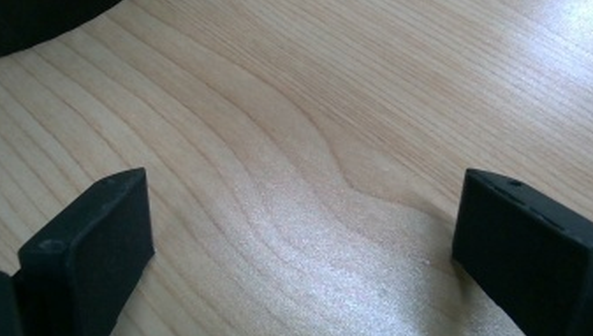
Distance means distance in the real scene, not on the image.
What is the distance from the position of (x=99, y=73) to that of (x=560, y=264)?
0.137 m

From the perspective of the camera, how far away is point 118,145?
115mm

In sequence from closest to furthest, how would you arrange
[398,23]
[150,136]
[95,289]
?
1. [95,289]
2. [150,136]
3. [398,23]

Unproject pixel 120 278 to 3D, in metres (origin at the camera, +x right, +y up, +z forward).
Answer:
(-0.036, -0.022, 0.074)

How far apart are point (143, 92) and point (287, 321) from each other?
3.37 inches

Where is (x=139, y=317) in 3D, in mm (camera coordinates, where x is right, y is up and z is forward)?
(-39, -37, 92)

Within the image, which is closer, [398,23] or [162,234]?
[162,234]

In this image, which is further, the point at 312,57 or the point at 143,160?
the point at 312,57

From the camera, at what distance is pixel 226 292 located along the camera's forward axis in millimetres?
96

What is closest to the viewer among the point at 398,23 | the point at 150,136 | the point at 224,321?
the point at 224,321

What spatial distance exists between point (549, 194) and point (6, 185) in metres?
0.159

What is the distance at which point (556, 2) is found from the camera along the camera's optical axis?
0.512 feet

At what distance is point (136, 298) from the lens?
94 millimetres

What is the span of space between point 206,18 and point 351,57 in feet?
0.184

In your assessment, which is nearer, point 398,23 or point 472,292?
point 472,292

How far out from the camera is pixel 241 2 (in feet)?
0.484

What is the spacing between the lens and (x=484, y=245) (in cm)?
8.3

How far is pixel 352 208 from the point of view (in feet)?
0.360

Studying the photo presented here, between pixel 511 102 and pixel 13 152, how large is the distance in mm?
160

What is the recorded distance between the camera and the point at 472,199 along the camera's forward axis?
0.086 meters

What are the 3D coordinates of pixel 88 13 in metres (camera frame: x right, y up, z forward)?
(-0.077, 0.058, 0.136)

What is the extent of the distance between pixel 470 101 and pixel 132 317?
4.76 inches

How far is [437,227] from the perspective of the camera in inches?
4.27
